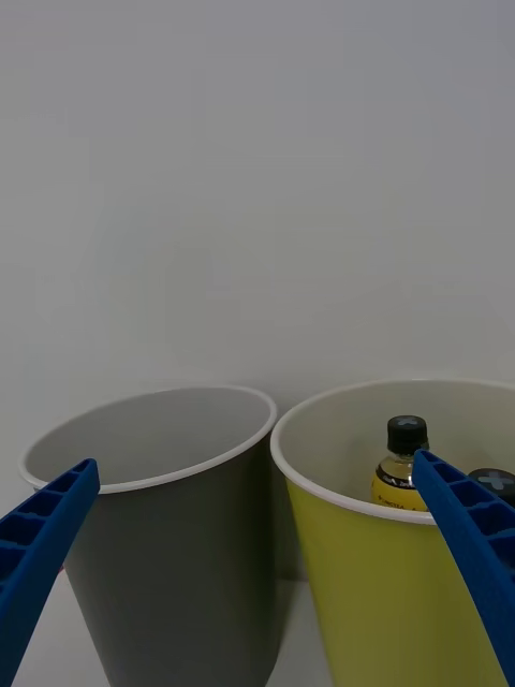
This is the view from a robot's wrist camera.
Comparing the gray bin at (172, 525) and the light green bin at (364, 568), the more distant object is the gray bin.
The actual distance between the gray bin at (172, 525) and the light green bin at (364, 568) is close to 119 mm.
Between the yellow bottle at (403, 467) and the spot at pixel (128, 146), the greater distance from the camera belongs to the spot at pixel (128, 146).
The distance of the spot at pixel (225, 322) from the yellow bottle at (403, 467) is about 210 mm.
